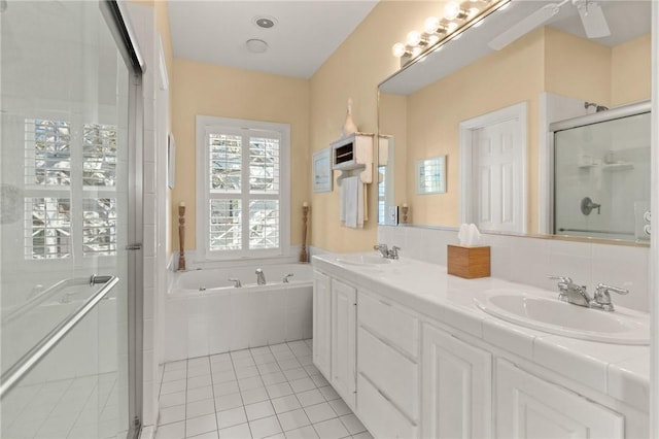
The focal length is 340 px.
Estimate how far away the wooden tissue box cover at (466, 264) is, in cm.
157.4
